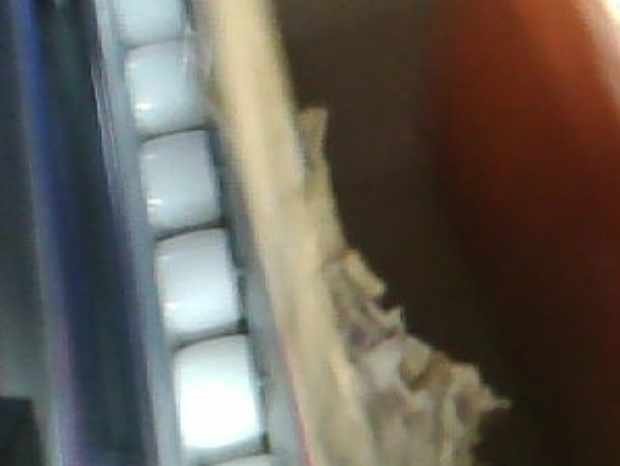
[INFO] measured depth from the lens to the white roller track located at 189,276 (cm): 32.4
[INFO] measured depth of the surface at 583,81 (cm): 20.0
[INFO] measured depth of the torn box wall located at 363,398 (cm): 12.0
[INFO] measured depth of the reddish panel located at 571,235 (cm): 23.5
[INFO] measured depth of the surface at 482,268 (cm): 30.9
